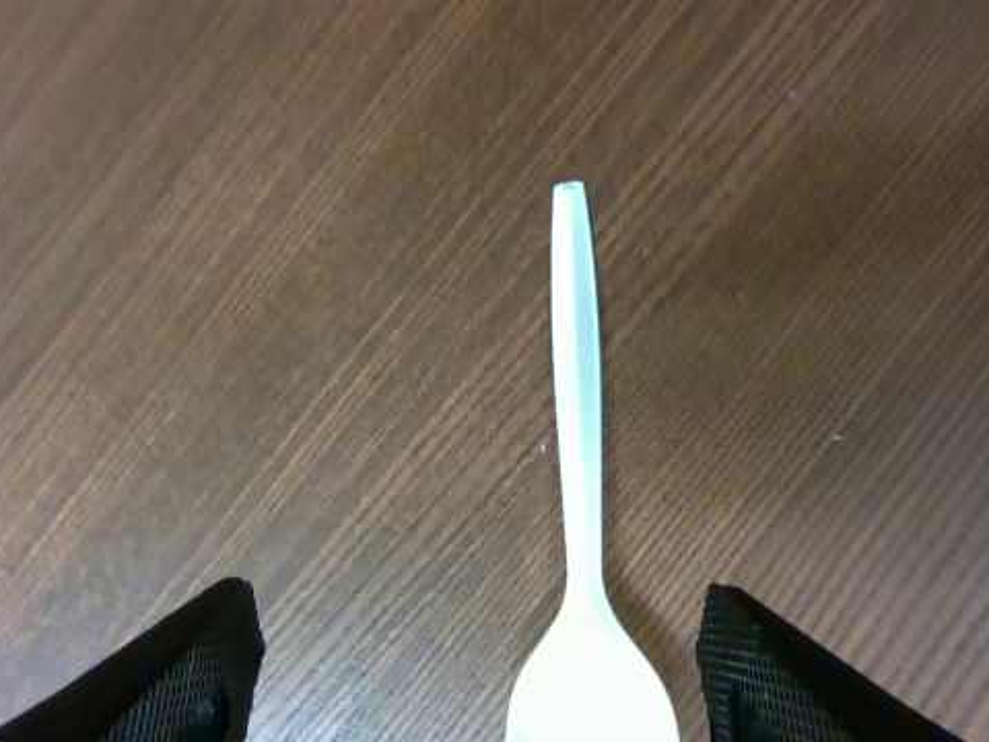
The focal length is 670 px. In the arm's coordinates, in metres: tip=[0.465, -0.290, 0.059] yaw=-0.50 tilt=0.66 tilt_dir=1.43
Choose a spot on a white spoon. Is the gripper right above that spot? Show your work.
White spoon: pixel (588, 693)
Where the gripper would land: (556, 565)
Offset right in the picture: about 0.008 m
Offset up in the picture: about -0.027 m
Picture right, in the arm's axes = (cos(yaw), sin(yaw)) = (cos(-0.50), sin(-0.50)) = (0.878, -0.479)
Picture up, in the arm's axes = (-sin(yaw), cos(yaw)) = (0.479, 0.878)
Move = offset right * picture right + offset up * picture up = 0.008 * (0.878, -0.479) + (-0.027) * (0.479, 0.878) = (-0.006, -0.028) m
New position = tip + move = (0.465, -0.290) + (-0.006, -0.028) = (0.459, -0.318) m
Length of the move = sqrt((-0.006)^2 + (-0.028)^2) = 0.029 m
Lined up (within 0.02 m)? 0.029 >= 0.02, so no
